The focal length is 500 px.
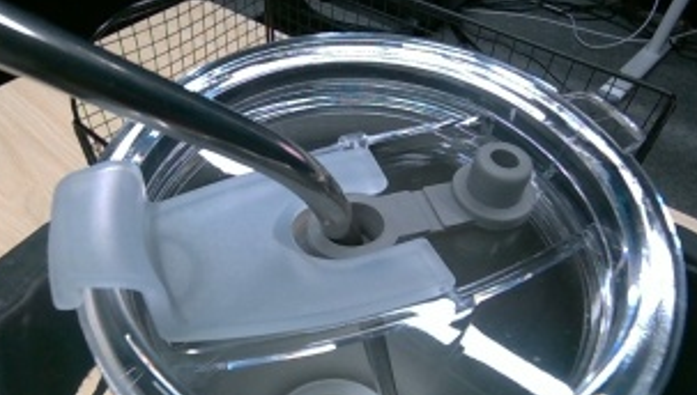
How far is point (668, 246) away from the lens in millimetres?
77

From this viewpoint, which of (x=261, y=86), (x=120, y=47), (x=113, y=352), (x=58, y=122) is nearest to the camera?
(x=113, y=352)

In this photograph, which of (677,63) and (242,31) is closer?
(242,31)

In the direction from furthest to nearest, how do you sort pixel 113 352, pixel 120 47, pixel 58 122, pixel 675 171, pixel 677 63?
pixel 677 63
pixel 675 171
pixel 120 47
pixel 58 122
pixel 113 352

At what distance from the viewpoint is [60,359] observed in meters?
0.066

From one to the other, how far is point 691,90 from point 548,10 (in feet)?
1.933

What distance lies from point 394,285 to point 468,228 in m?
0.019

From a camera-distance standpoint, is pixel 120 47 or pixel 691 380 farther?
pixel 120 47

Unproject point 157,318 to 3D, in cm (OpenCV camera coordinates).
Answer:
(-2.5, 1.6, 6.5)

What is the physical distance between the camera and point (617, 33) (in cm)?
189.1

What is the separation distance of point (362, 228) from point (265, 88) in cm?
4.2

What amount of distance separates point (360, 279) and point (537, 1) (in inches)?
88.36

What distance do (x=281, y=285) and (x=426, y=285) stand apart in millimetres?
21

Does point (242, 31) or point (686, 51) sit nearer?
point (242, 31)

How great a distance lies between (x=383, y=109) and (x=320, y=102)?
13 mm

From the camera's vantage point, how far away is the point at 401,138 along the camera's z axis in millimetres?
104

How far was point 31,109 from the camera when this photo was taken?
50.3cm

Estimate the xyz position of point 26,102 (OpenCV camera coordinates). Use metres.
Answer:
(-0.348, -0.103, 0.511)

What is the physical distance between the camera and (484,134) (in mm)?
104

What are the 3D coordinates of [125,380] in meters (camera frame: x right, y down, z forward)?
(-0.028, 0.023, 0.060)

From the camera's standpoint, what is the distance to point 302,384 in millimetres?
69

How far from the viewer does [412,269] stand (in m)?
0.075

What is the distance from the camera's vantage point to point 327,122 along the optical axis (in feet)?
0.348
